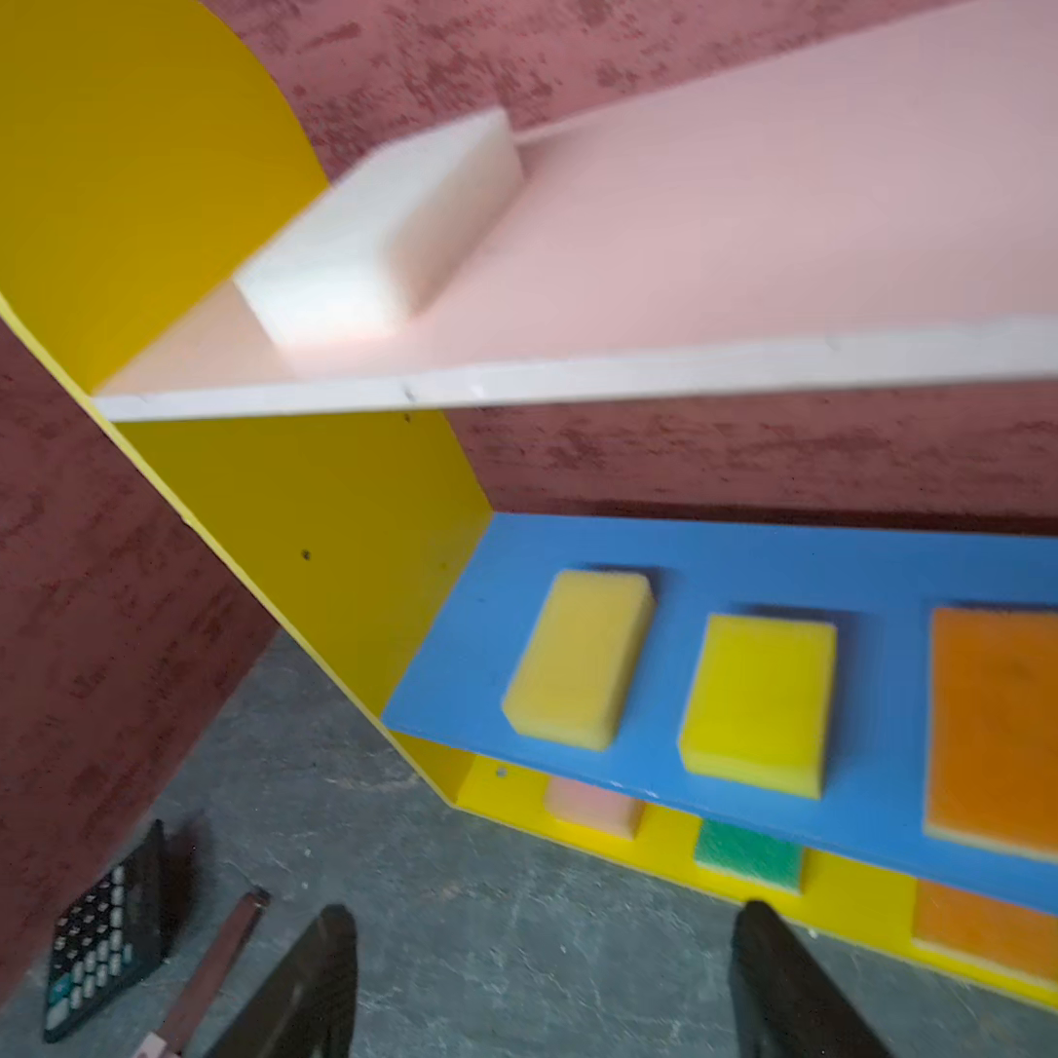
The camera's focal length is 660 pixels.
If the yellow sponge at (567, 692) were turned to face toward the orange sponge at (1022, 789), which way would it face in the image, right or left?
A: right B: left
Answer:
A
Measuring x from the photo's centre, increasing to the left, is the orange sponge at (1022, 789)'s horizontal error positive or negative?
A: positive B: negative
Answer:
B
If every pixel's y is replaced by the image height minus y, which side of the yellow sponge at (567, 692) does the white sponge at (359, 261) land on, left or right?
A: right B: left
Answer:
B
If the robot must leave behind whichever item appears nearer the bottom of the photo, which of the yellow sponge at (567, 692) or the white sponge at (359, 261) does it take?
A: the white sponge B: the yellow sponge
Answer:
A
